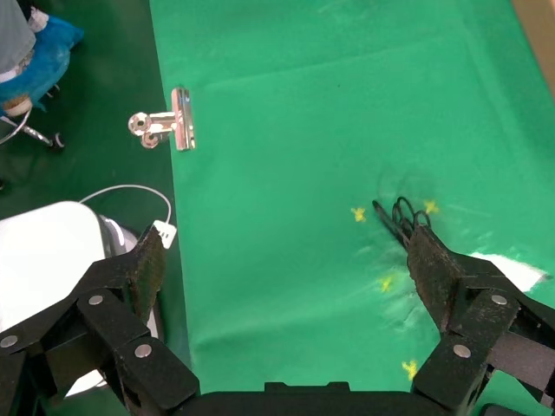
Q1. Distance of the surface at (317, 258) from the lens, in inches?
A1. The surface at (317, 258) appears at a camera distance of 14.0 in.

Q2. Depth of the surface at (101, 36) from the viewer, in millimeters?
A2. The camera is separated from the surface at (101, 36) by 1400 mm.

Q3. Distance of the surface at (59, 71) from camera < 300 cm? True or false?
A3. True.

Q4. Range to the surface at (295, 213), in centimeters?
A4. Seen from the camera, the surface at (295, 213) lies at a depth of 36.9 cm.

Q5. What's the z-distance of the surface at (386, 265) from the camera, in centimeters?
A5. The distance between the lens and the surface at (386, 265) is 35.0 cm.

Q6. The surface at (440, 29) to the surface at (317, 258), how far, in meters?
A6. The surface at (317, 258) lies at a distance from the surface at (440, 29) of about 0.295 m.

